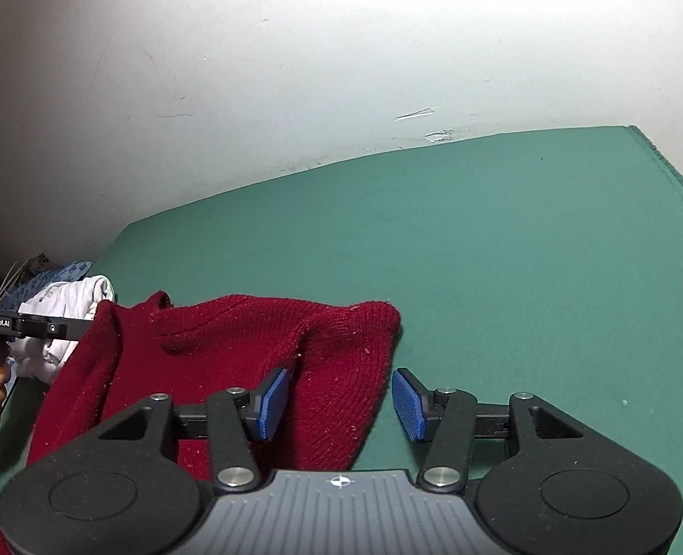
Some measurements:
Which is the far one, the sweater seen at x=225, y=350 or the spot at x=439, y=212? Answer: spot at x=439, y=212
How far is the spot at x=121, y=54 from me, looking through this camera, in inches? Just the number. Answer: 12.4
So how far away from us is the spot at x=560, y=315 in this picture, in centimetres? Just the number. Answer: 15.4
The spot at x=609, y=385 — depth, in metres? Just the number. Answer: 0.118
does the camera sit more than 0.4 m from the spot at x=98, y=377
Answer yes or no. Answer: No.
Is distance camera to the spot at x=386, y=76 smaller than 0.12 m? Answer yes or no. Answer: No.
